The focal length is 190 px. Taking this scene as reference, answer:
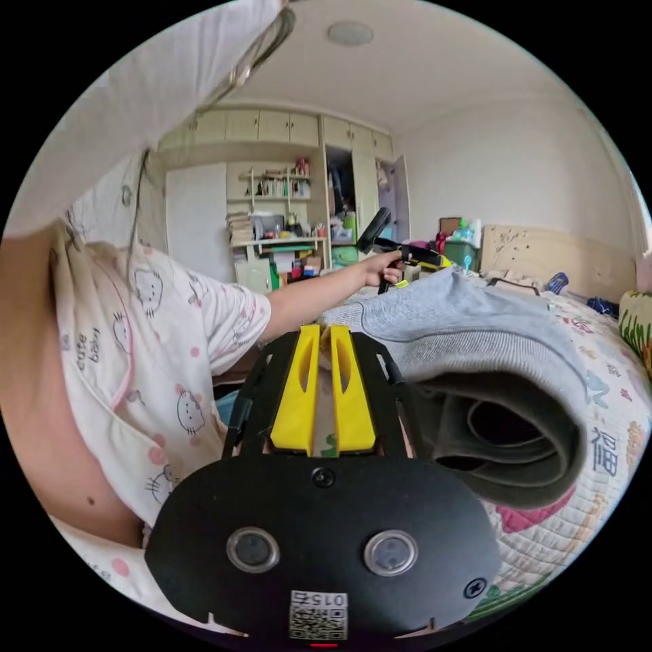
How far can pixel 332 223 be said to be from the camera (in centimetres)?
374.6

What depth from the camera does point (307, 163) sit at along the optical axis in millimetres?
3453

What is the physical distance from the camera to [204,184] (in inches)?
112.87

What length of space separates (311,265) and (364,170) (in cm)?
259.9

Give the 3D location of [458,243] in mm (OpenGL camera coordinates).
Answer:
(2270, 1482, -2613)

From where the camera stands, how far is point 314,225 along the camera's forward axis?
390.4cm

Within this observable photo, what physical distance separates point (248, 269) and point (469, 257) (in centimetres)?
385.0

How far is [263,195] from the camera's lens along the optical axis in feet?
11.090

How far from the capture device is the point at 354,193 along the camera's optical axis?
3592 mm

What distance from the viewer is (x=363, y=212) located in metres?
3.725

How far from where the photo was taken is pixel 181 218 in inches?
114.40

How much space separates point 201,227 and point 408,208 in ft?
15.290

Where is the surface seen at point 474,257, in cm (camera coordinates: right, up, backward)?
(265.7, 129.5, -267.1)

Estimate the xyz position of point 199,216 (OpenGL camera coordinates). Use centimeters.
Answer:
(-270.4, 238.8, -308.1)

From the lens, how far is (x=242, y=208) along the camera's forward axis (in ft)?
11.266

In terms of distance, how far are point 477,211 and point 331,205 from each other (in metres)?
2.950

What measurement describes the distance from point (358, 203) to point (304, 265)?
184.8 centimetres

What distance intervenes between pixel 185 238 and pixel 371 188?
13.910ft
